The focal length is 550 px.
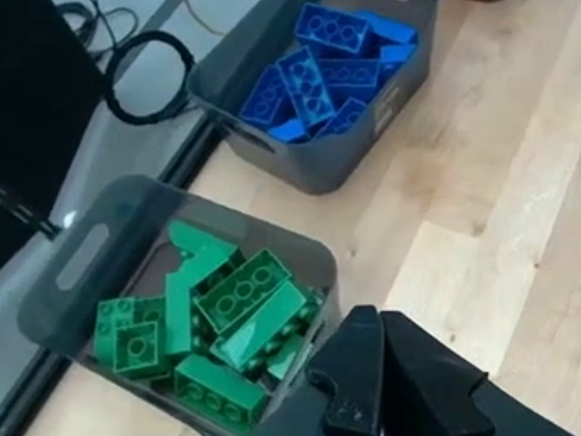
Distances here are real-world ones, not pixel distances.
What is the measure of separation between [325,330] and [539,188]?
21.2 centimetres

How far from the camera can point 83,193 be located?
66.11 inches

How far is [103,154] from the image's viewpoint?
1.738 meters

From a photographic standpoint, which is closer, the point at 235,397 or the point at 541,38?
the point at 235,397

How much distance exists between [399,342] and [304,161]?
1.121 ft

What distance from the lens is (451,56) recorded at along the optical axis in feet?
1.696

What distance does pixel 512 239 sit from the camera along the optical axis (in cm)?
41.0

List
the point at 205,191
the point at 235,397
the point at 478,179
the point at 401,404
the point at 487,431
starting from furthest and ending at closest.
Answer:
the point at 205,191 → the point at 478,179 → the point at 235,397 → the point at 401,404 → the point at 487,431

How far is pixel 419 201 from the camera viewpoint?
1.461 feet

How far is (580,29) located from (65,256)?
0.488 meters

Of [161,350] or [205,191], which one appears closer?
[161,350]

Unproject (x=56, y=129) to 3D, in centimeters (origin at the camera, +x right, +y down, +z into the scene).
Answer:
(-68.0, -25.7, 166.0)

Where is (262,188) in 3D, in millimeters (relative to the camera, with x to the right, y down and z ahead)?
(-23, -26, 489)

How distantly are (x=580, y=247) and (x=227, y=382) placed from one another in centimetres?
27.6

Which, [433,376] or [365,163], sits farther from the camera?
[365,163]

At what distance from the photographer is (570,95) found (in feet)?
1.525

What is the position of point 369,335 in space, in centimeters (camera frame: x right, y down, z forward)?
(1.3, 1.9, 8.9)

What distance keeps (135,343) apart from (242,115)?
220 millimetres

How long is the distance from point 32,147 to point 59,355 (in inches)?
51.64

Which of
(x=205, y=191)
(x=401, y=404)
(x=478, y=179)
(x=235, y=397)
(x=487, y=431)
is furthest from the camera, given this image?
(x=205, y=191)

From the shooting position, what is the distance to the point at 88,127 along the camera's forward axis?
5.881 feet

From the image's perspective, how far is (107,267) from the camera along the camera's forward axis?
1.447ft

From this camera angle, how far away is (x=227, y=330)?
1.216ft
